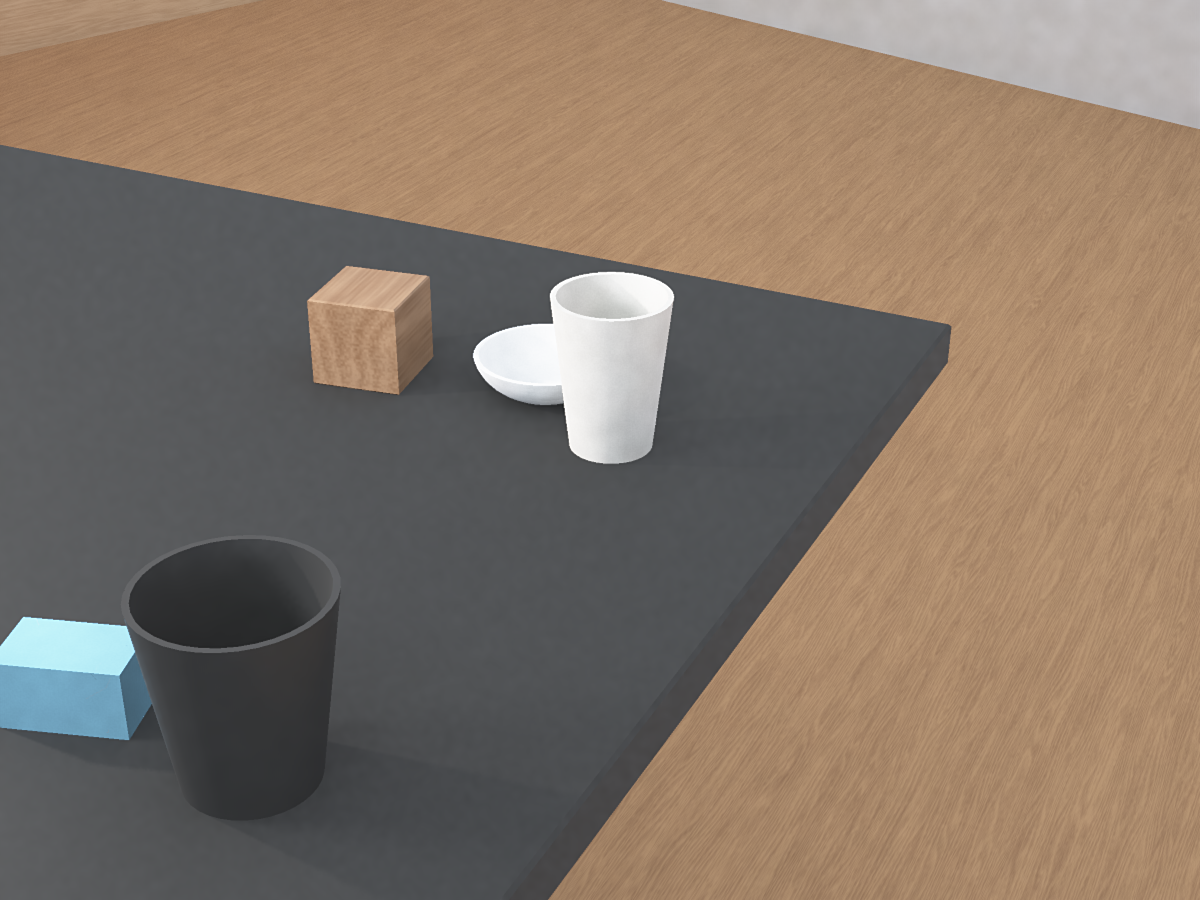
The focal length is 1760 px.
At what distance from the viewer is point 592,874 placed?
1780 mm

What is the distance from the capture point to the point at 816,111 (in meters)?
4.015

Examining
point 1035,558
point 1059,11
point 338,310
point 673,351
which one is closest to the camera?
point 338,310

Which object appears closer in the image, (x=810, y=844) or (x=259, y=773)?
(x=259, y=773)

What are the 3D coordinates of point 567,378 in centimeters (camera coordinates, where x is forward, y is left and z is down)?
(95.5, 1.8, -3.9)

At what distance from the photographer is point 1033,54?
4141 mm

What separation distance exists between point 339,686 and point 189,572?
101 millimetres

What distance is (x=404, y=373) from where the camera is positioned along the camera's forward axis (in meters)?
1.047

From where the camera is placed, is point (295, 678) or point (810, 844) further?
point (810, 844)

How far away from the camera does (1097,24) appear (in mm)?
3999

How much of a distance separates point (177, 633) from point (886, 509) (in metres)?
1.797

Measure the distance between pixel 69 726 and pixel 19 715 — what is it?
0.073 ft

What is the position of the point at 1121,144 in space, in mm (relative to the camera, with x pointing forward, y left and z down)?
(3815, -1130, -662)

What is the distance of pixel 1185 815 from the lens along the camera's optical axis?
1.863 metres

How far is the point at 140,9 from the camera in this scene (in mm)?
4630

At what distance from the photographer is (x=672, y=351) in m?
1.100

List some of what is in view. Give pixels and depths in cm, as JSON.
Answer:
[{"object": "cup", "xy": [242, 696], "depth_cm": 66.8}, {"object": "block", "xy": [71, 679], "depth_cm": 74.2}]

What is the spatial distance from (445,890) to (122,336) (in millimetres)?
562
